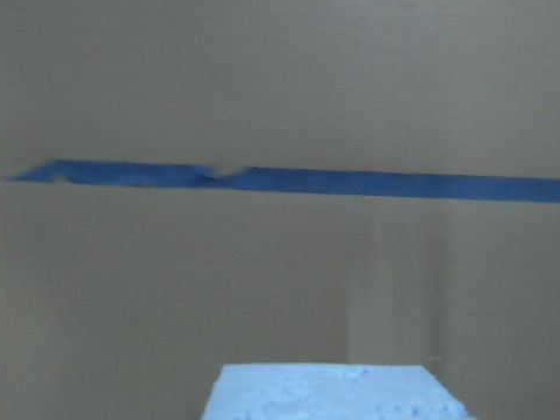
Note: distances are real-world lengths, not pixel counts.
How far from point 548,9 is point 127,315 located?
0.713ft

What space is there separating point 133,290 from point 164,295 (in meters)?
0.013

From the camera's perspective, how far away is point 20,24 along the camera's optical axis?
227 mm

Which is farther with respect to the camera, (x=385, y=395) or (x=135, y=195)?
(x=135, y=195)

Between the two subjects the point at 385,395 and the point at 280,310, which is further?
the point at 280,310

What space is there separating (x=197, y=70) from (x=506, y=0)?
133mm

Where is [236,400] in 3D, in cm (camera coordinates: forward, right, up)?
(13.3, -1.1, -4.7)

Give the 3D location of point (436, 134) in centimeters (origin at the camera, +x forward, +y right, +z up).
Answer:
(22.7, 6.5, 3.2)

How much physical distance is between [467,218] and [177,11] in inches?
5.87

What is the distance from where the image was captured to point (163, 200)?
0.738 feet

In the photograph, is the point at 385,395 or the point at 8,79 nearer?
the point at 385,395

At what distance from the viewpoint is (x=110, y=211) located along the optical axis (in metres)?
0.225

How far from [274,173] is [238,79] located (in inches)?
1.66

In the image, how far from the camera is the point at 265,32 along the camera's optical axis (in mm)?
228

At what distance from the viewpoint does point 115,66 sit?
227mm

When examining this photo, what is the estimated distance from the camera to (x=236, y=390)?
0.140 metres

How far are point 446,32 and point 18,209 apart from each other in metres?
0.194

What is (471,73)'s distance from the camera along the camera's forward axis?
0.228 m

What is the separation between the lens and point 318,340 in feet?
0.734

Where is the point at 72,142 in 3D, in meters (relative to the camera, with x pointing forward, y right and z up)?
(0.226, -0.087, 0.028)

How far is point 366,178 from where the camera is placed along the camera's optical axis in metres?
0.226
